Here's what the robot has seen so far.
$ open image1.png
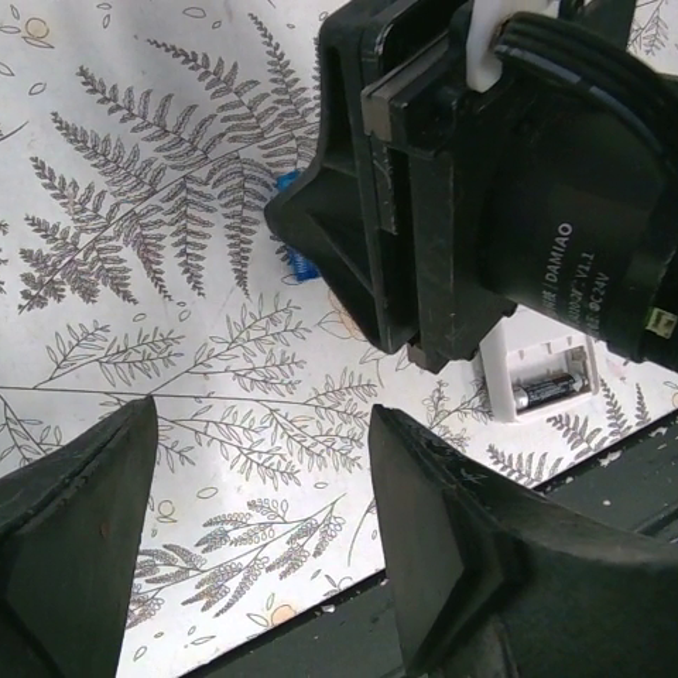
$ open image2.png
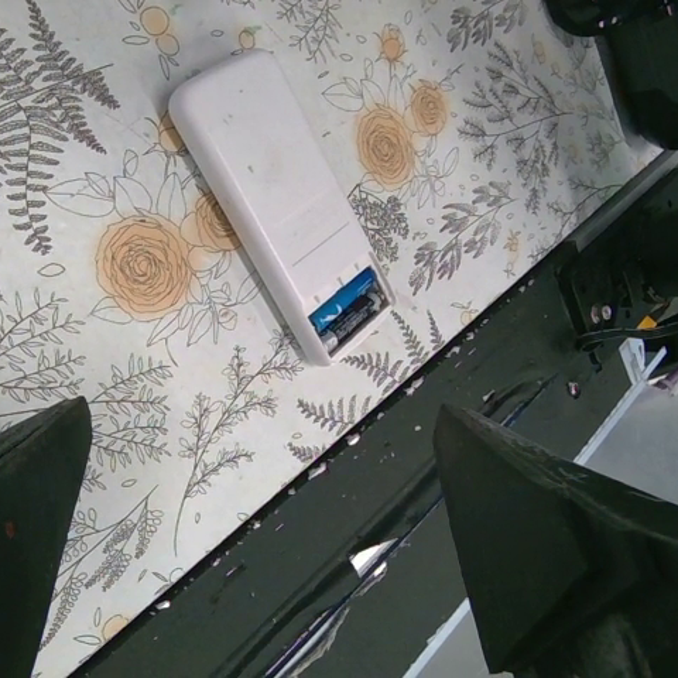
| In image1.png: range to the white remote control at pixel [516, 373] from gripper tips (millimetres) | 160 |
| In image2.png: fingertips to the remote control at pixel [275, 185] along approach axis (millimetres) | 129 |
